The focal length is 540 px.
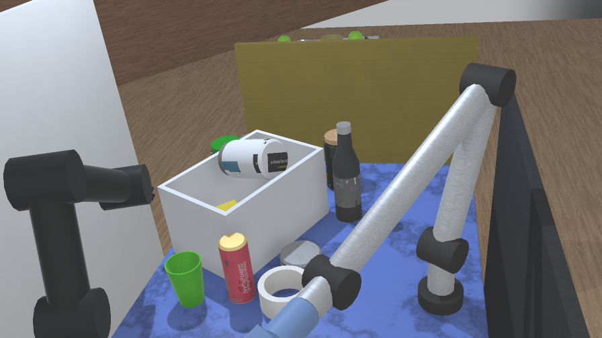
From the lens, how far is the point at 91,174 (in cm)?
81.1

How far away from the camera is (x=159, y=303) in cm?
104.7

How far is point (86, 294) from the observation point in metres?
0.75

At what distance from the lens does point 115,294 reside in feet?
5.02

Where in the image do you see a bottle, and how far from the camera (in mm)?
(347, 177), 1161 mm

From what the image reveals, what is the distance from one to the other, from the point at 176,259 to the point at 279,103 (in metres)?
0.74

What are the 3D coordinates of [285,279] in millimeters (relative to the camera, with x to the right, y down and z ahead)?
(-29, 212, 1038)

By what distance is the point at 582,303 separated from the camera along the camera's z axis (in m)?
1.99

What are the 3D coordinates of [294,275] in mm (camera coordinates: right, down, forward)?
(-12, 202, 1028)

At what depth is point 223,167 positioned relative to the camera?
118.6cm

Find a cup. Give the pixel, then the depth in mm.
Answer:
(188, 281), 989 mm

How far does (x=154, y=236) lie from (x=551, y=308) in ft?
4.26

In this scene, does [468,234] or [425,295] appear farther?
[468,234]

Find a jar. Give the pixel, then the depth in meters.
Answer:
(253, 158), 1.106 meters

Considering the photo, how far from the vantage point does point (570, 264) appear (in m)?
2.17

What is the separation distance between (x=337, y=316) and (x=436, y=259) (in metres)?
0.21

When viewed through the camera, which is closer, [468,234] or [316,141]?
[468,234]

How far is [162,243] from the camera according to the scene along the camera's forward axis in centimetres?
256.1

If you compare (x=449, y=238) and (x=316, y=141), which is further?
(x=316, y=141)

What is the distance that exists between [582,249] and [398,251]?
149.5 centimetres

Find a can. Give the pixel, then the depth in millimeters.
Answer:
(237, 267), 977 millimeters
